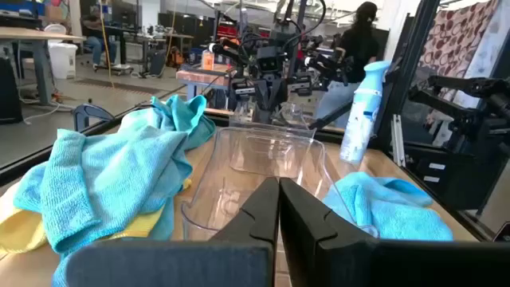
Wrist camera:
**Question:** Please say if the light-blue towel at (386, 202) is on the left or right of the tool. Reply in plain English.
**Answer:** From the hand's current position, the light-blue towel at (386, 202) is to the right.

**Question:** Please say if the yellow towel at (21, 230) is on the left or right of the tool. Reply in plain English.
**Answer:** From the hand's current position, the yellow towel at (21, 230) is to the left.

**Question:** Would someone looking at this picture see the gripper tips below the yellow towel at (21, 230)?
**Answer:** No.

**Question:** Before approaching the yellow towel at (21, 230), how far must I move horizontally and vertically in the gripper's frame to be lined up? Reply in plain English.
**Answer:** Aligning the claw with the yellow towel at (21, 230) in the gripper frame takes 260 millimetres to the left and 122 millimetres down.

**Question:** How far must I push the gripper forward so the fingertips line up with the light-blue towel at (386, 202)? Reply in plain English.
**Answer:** The approach-axis offset between the TCP and the light-blue towel at (386, 202) is 215 millimetres.

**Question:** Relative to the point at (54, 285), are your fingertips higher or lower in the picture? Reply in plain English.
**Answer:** In the picture, the fingertips appear higher than the point at (54, 285).

